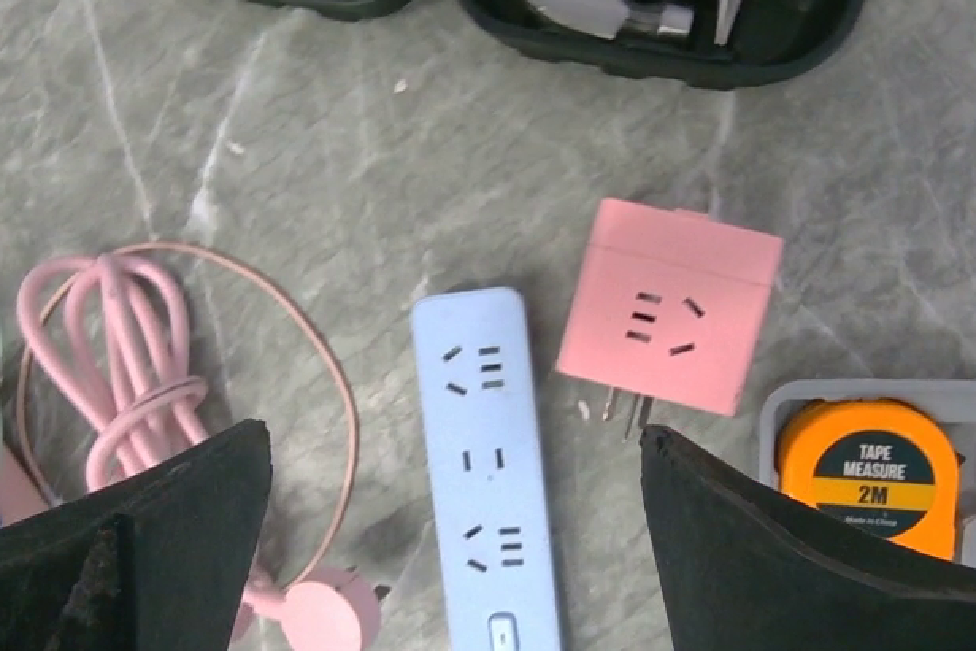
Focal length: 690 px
In this photo, which way must the tape measure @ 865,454 travel vertically to reach the blue power strip @ 468,324: up or down?
up
Is the shorter pink power strip @ 678,269 found to the left or right of the tape measure in this wrist-cam image?
left
which way does the shorter pink power strip @ 678,269 move in the image to get to the tape measure, up or down?
down
In terms of the image's left and right, which way does the tape measure go to reach the blue power strip @ 468,324?
left
